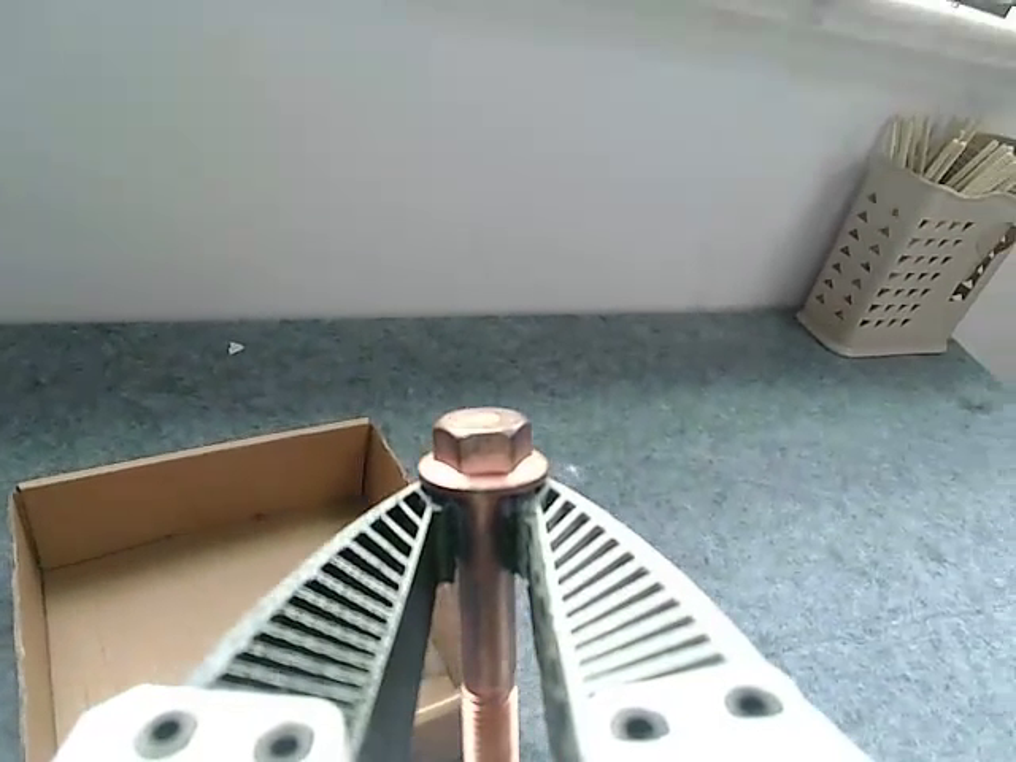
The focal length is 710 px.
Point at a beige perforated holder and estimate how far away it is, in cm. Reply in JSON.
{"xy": [918, 240], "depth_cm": 56.3}
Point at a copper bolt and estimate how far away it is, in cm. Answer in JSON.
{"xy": [484, 461], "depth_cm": 12.0}
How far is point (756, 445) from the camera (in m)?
0.499
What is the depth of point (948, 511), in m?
0.487
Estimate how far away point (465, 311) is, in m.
0.547
